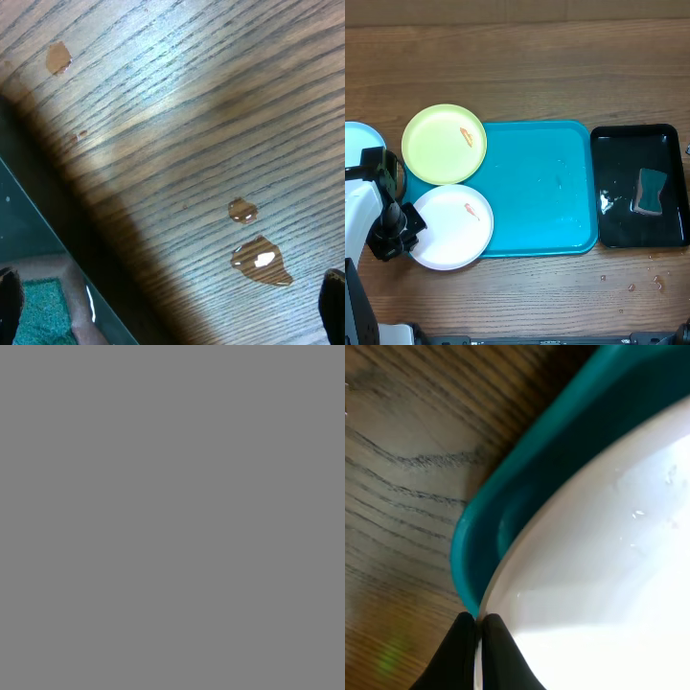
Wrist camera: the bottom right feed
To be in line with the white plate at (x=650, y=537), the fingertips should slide six centimetres to the right.
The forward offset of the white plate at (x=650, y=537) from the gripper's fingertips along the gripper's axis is two centimetres.
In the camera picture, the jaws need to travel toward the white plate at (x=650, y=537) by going up.
